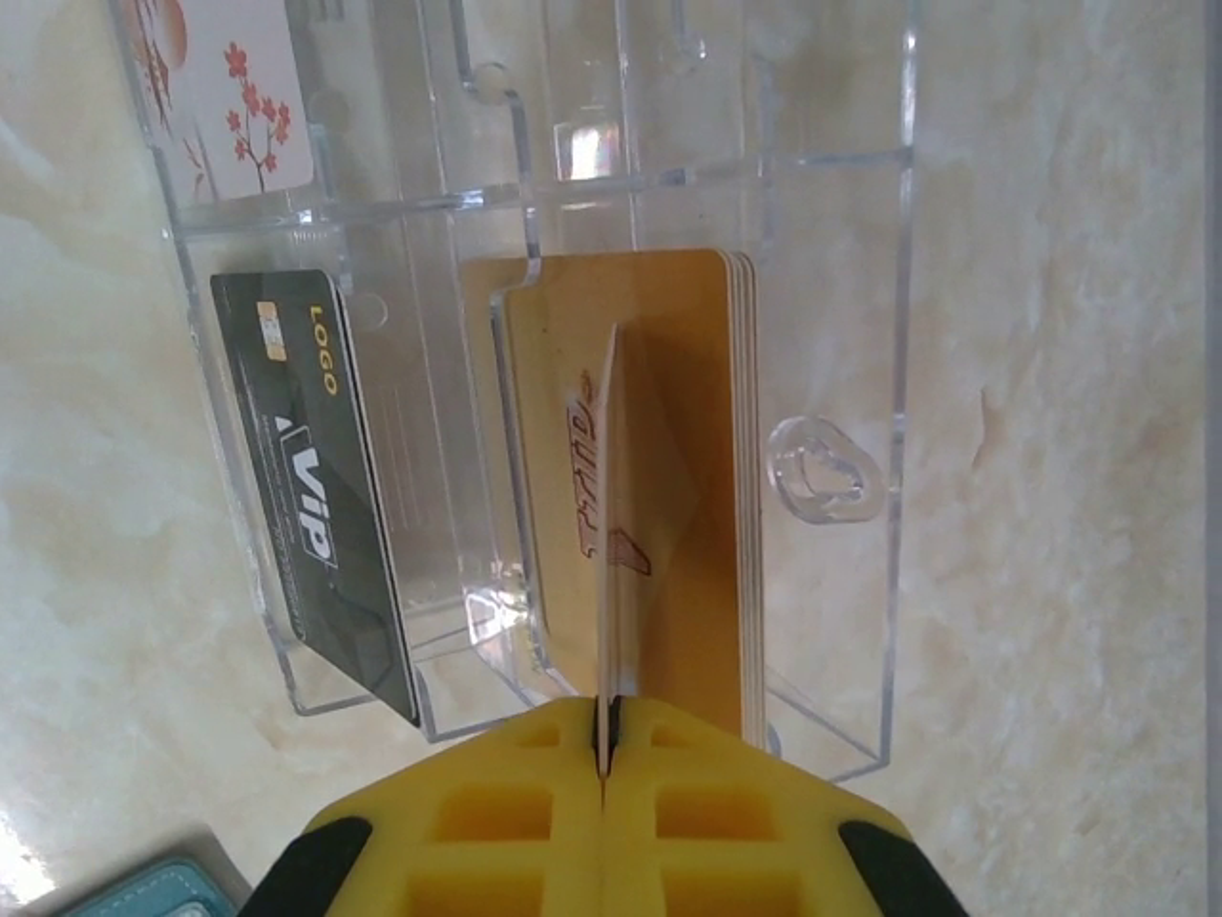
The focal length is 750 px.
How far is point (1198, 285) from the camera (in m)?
0.280
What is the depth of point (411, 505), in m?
0.187
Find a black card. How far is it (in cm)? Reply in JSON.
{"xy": [281, 319], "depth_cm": 13.7}
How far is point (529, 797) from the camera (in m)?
0.070
